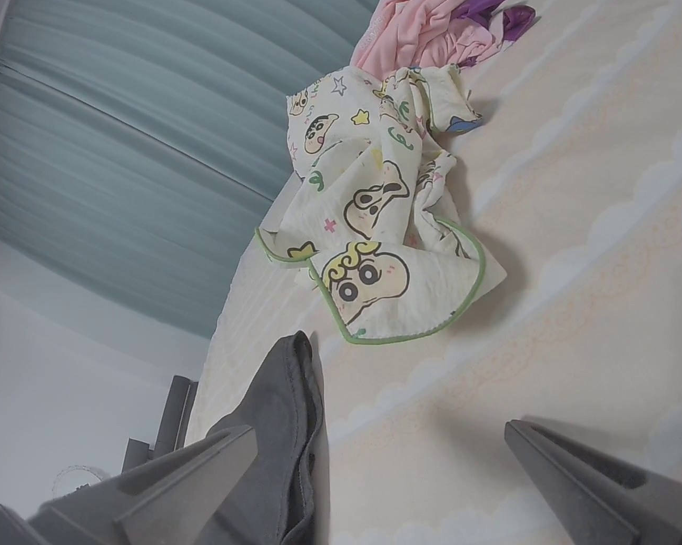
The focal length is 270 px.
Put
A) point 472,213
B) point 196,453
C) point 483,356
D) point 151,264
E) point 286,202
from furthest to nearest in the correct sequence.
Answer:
point 151,264
point 286,202
point 472,213
point 483,356
point 196,453

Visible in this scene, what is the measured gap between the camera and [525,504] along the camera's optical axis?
62mm

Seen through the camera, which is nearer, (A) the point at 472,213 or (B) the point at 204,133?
(A) the point at 472,213

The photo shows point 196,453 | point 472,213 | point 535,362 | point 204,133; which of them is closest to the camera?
point 196,453

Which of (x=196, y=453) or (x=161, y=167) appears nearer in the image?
(x=196, y=453)

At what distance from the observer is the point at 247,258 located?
1.257 meters

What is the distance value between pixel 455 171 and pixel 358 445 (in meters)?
0.203

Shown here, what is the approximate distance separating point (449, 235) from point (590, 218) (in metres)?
0.067

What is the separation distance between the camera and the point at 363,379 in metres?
0.177

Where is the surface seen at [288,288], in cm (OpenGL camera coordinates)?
(-8.2, -2.5, -42.6)

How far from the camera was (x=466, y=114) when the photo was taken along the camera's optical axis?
0.581 feet

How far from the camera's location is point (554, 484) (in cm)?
4.6

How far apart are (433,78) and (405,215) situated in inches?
4.77

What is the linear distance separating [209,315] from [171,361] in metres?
0.543

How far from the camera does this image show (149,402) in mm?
2166

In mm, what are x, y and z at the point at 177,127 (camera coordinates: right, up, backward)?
(-956, 838, -1374)

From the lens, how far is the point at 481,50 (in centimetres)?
22.7

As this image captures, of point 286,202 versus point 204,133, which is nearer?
point 286,202

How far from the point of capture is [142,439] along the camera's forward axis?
1914mm

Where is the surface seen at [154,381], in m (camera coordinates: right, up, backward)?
(-1.766, -0.970, -2.190)

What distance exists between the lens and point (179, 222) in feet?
5.798

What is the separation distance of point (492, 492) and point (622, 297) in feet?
0.289

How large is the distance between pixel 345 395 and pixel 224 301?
2.317 metres
